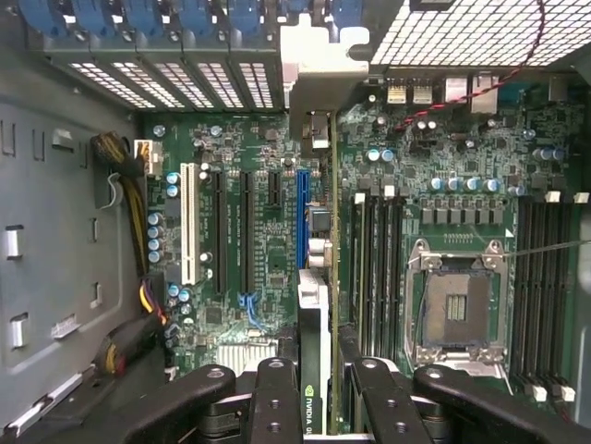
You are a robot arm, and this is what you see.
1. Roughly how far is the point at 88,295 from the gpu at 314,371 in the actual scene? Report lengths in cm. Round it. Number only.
15
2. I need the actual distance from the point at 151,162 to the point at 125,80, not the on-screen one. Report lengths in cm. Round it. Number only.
6
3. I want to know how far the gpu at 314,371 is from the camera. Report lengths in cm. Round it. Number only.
13
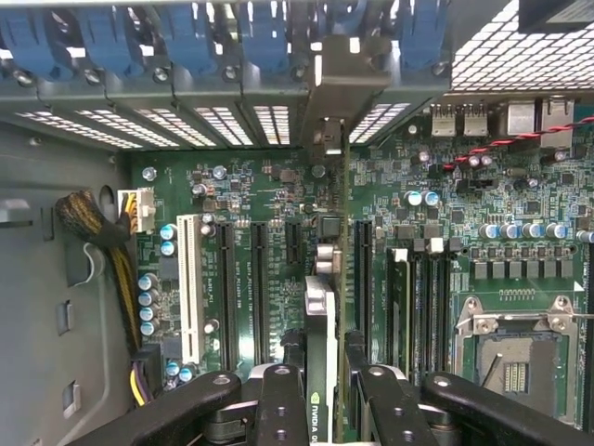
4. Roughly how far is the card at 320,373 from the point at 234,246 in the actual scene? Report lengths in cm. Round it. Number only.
11
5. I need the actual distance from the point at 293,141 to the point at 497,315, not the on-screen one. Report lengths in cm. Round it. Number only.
16
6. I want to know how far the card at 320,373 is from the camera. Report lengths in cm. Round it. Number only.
13
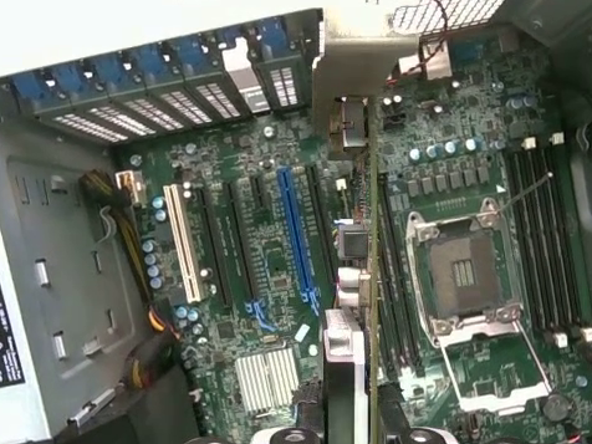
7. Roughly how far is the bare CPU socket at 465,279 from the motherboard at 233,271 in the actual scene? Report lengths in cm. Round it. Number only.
17
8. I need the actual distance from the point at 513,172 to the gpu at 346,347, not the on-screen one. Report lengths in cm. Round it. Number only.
27
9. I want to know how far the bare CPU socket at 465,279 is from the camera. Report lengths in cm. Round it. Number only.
36
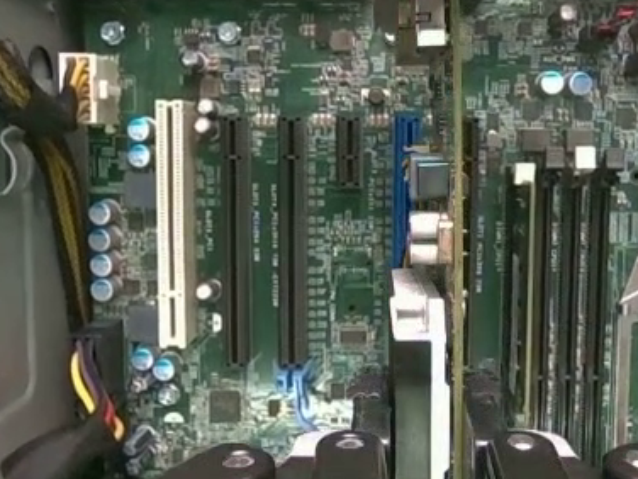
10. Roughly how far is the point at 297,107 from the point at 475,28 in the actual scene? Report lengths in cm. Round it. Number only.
7
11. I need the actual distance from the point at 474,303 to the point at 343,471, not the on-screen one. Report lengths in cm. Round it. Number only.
15
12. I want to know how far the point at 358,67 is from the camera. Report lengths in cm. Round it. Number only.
23
